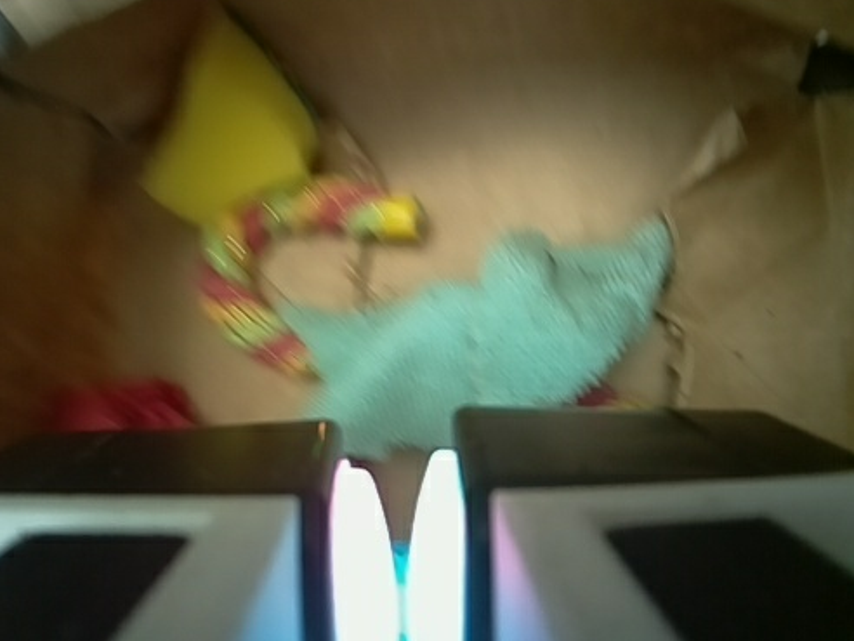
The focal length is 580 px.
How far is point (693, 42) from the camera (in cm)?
16.8
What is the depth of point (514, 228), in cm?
18.2
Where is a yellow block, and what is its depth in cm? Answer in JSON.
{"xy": [242, 138], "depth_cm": 17.9}
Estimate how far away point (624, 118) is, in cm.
18.0
